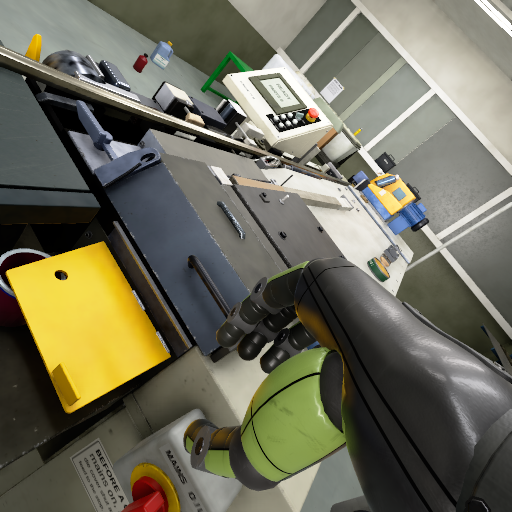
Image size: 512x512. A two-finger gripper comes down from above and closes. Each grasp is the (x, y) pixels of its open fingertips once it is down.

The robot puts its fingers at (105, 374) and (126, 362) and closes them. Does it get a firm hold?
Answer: No

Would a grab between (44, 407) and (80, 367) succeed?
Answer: Yes

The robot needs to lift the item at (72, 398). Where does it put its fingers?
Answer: [[48, 395], [78, 380]]

